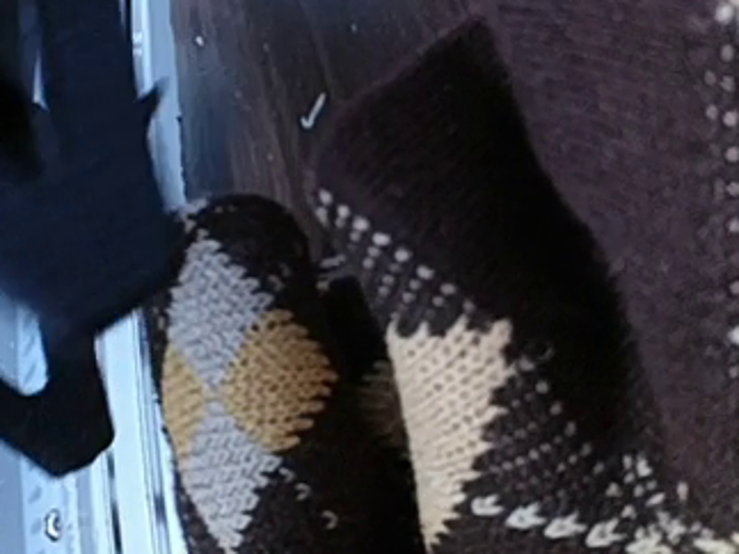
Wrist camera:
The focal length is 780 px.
<question>the depth at the spot at (104, 12) (centimetres)? Digits only.</question>
<answer>7.7</answer>
<question>the depth at the spot at (140, 513) (centimetres)? Digits only.</question>
<answer>18.0</answer>
<question>the depth at the spot at (277, 147) (centimetres)? Digits only.</question>
<answer>15.0</answer>
<question>the depth at the spot at (367, 131) (centimetres)? Digits only.</question>
<answer>6.5</answer>
<question>the depth at the spot at (463, 76) (centimetres)? Digits only.</question>
<answer>6.4</answer>
